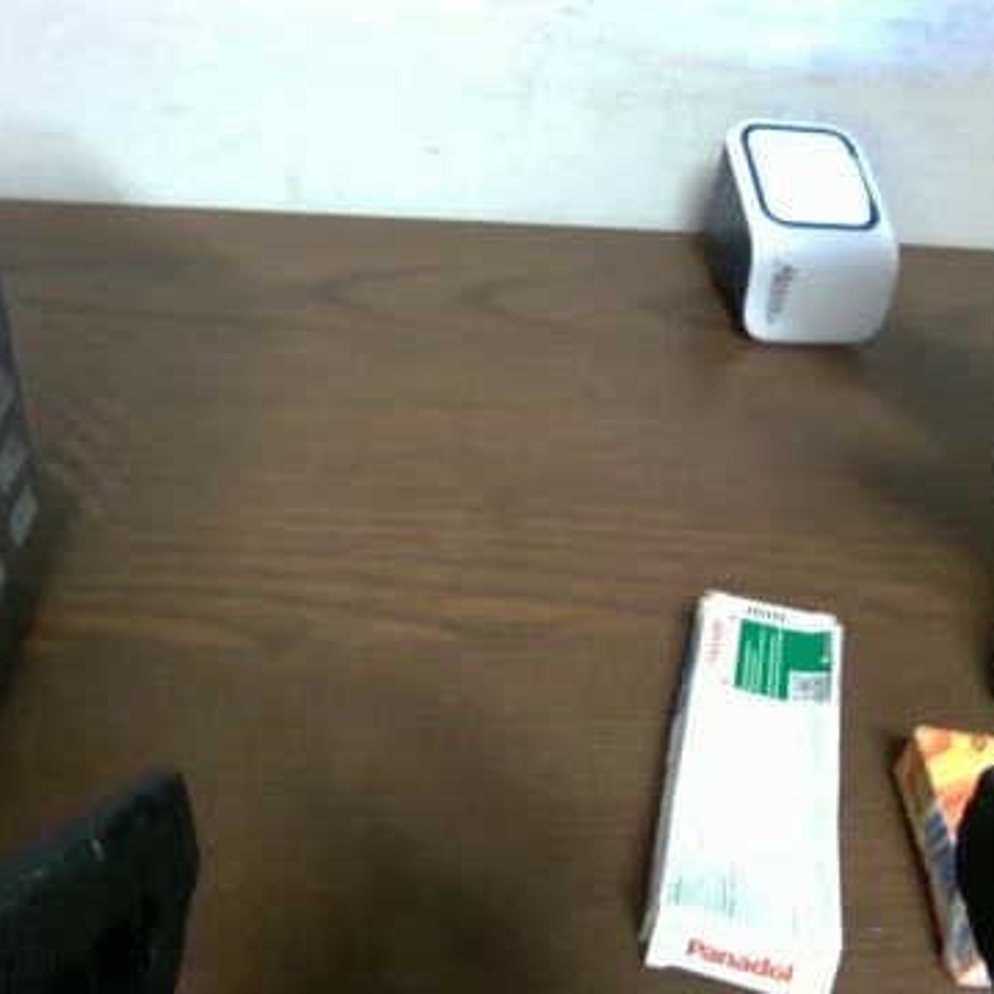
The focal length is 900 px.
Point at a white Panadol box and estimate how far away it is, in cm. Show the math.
Location: (746, 873)
Edges: (666, 782), (839, 805)
Size in the image = sqrt((839 - 666)**2 + (805 - 782)**2) = 175 px
Physical size ~ 5.4 cm
Depth = focal length * physical size / size in the image = 900 * 5.4 / 175 = 27.8 cm
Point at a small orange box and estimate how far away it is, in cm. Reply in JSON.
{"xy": [948, 757], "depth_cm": 28.6}
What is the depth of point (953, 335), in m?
0.558
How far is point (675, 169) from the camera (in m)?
0.597
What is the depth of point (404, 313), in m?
0.506
